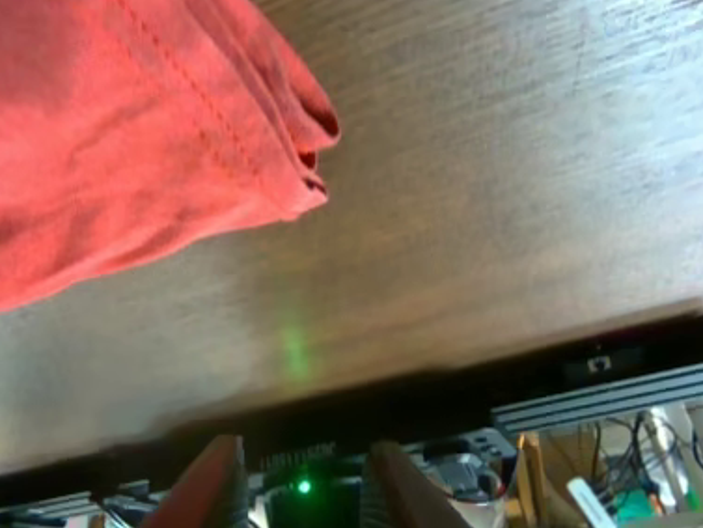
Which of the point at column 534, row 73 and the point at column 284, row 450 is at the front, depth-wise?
point at column 534, row 73
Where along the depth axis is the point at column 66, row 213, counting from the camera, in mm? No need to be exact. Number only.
140
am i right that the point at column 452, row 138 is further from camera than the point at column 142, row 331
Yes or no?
no
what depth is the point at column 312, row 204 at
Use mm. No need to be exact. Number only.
149
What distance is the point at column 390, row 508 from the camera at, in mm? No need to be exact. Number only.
73
